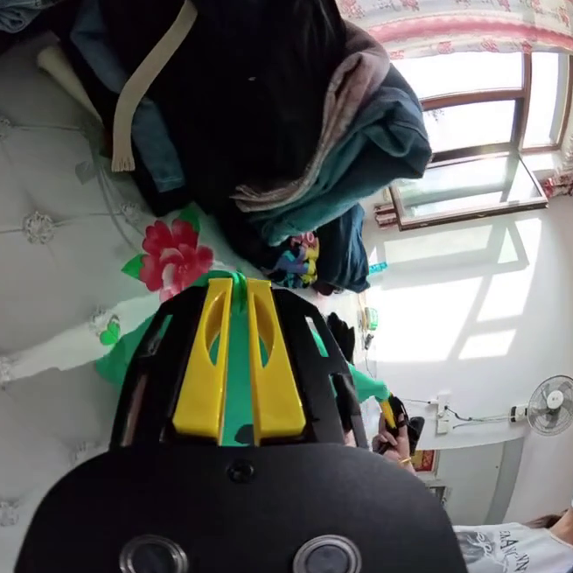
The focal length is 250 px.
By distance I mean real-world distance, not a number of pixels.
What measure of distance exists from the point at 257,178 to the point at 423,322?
2.233 metres

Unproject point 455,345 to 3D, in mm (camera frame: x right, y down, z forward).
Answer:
(1497, 507, 1880)

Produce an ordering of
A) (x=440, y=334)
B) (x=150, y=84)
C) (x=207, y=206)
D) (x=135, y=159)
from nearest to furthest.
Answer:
(x=150, y=84) → (x=135, y=159) → (x=207, y=206) → (x=440, y=334)

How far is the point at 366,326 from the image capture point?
2.063 m

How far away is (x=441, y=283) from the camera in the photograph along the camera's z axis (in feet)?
6.852

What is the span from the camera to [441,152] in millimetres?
1947

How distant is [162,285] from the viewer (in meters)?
0.300

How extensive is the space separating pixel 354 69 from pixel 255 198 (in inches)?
8.64

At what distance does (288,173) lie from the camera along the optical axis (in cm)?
28.2

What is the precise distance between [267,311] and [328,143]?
7.68 inches

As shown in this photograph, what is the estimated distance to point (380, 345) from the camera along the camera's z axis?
219.1 centimetres

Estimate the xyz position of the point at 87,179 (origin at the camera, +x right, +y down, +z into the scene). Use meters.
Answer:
(-0.225, -0.125, 0.205)

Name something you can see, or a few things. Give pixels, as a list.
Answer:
- green short sleeve (234, 387)

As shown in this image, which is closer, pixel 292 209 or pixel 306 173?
pixel 306 173

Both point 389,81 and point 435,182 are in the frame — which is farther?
point 435,182

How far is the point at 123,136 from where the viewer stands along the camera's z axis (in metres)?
0.201

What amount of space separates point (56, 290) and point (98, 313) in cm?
5.3

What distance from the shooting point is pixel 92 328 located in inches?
7.96
